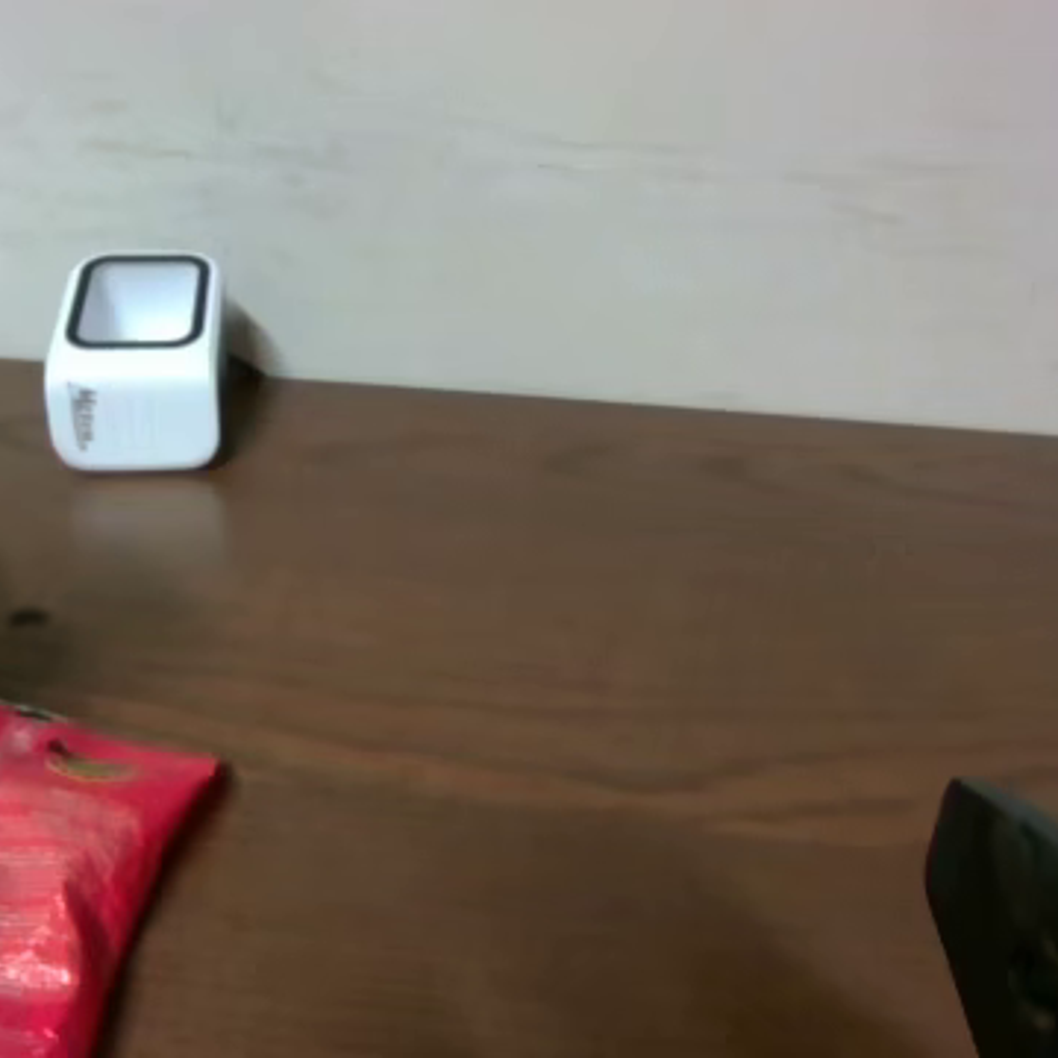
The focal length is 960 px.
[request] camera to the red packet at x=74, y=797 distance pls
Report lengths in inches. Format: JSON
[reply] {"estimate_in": 10.7}
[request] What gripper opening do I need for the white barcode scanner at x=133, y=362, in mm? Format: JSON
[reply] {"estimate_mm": 86}
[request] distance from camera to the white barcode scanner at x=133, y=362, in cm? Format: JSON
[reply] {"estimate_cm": 47.8}
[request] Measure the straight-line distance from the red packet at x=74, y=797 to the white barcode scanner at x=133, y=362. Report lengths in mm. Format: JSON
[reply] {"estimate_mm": 266}
